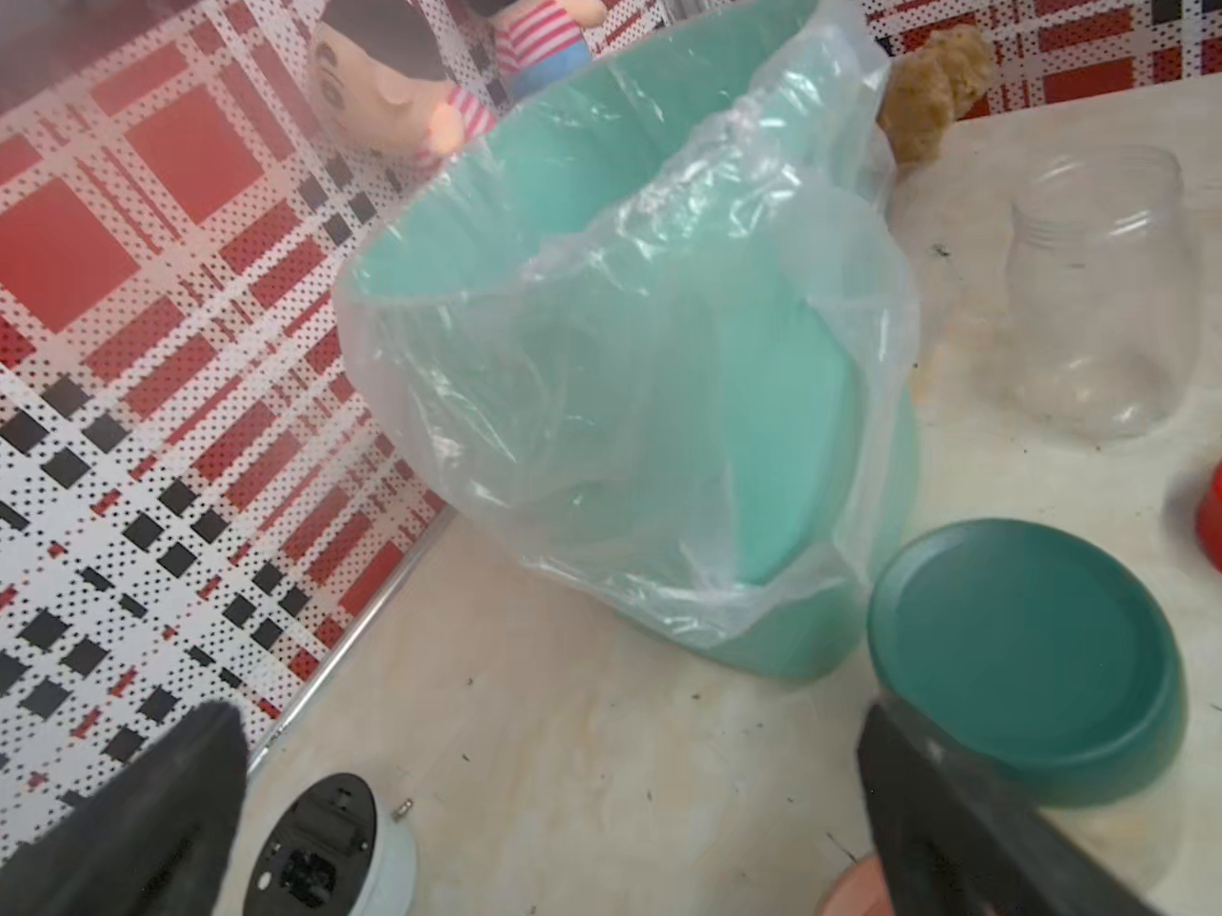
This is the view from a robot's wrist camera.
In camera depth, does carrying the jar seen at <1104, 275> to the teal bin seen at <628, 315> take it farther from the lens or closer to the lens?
Closer
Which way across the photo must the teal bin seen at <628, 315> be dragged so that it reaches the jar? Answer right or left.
Right
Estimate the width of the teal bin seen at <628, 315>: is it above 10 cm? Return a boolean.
True
